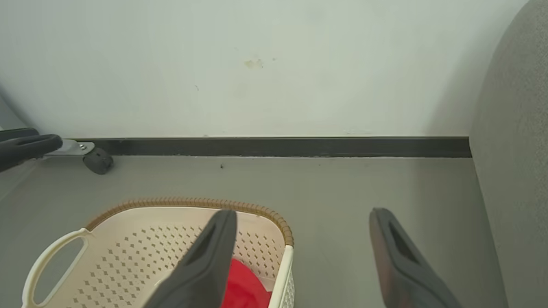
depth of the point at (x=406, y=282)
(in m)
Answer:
It's about 0.075 m away.
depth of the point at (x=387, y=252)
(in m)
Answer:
It's about 0.086 m away.
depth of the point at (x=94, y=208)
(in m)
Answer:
It's about 0.748 m away.
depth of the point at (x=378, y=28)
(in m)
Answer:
It's about 0.522 m away.
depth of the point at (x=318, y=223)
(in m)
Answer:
It's about 0.568 m away.
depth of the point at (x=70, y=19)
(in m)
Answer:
It's about 0.681 m away.
